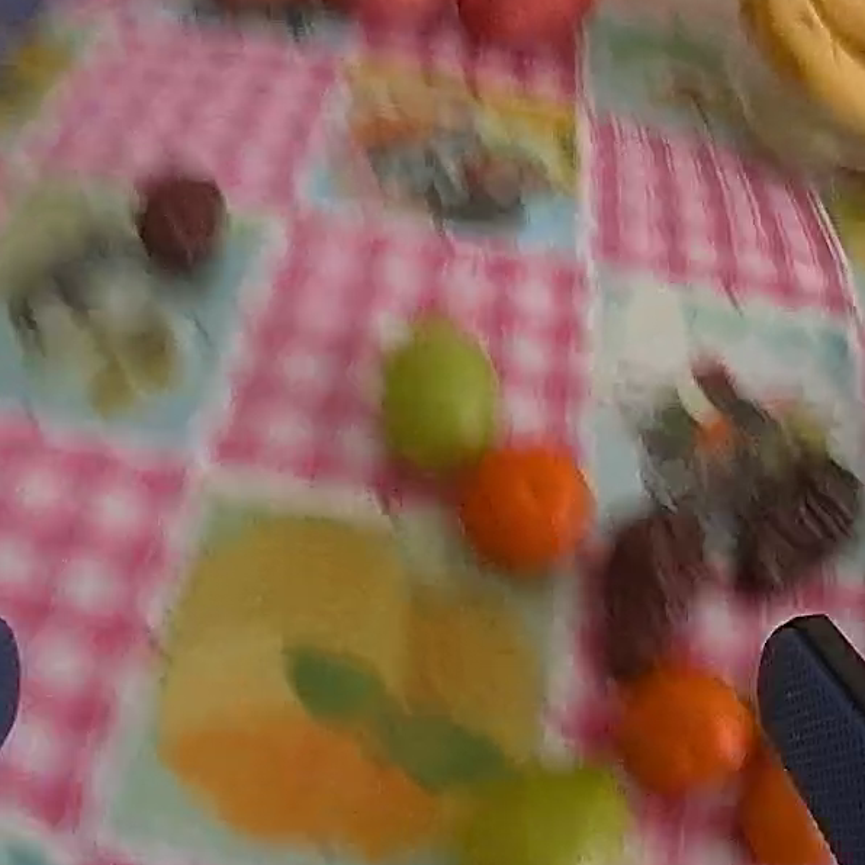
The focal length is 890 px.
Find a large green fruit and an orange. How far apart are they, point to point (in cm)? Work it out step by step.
Large green fruit: at (441, 395), depth ~ 25.8 cm
Orange: at (523, 507), depth ~ 24.0 cm
Offset in the image plane ~ 3.7 cm
Depth offset = 25.8 - 24.0 = 1.8 cm
Straight-line distance = sqrt(offset in the image plane**2 + depth offset**2) = sqrt(3.7**2 + 1.8**2) = 4.1 cm
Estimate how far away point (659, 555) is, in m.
0.233
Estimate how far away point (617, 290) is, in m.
0.335
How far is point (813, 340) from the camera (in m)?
0.329
